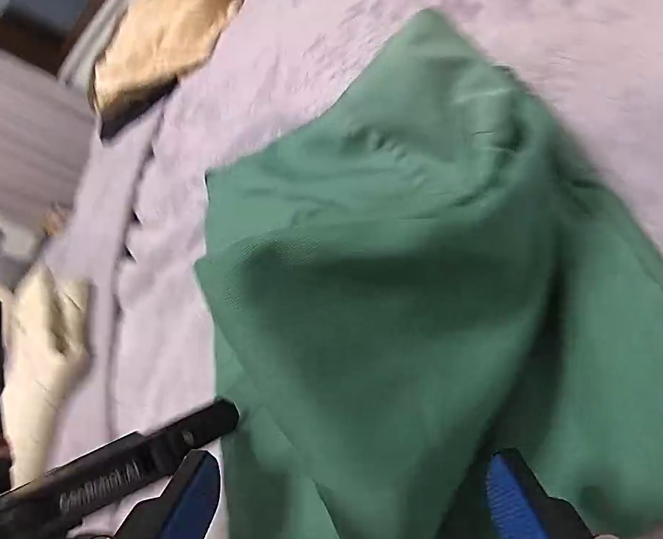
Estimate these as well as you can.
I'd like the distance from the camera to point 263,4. About 777 mm
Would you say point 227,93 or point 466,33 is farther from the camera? Point 227,93
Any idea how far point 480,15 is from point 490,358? About 271 mm
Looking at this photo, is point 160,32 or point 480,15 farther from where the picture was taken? Point 160,32
